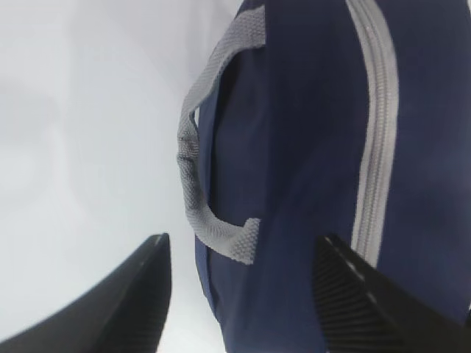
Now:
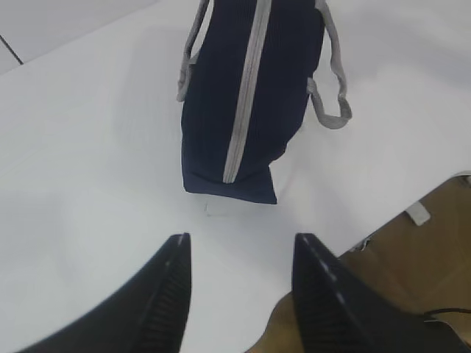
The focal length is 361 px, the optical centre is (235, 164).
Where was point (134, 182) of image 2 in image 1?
hidden
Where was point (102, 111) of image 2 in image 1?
[43, 157]
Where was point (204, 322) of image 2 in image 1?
out of view
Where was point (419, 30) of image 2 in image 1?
out of view
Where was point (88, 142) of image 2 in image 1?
[33, 214]
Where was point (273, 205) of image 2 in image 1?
hidden
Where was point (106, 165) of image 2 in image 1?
[70, 251]
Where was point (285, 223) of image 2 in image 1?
hidden
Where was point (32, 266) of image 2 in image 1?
out of view
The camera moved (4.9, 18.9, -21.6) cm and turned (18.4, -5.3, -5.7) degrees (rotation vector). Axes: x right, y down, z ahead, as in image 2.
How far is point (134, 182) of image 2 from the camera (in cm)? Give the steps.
Same point in image 1: hidden, so can't triangulate
Depth ≈ 54.6 cm
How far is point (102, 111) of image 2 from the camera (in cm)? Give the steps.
Same point in image 1: (43, 157)
Lens distortion: small
Without the rotation = (43, 157) rotated by (-18.4, 5.3, 5.7) degrees = (74, 256)
Shift in y = 256 − 111 = 145 px
Pixels from centre = 256 − 164 = 92 px
Depth = (focal length × move down − pixels from centre × move ahead) ÷ shift = (361 × 18.9 − 92 × (-21.6)) ÷ 145 = (6822.9 − (-1987.2)) ÷ 145 = 8810.1 ÷ 145 = 60.8 cm
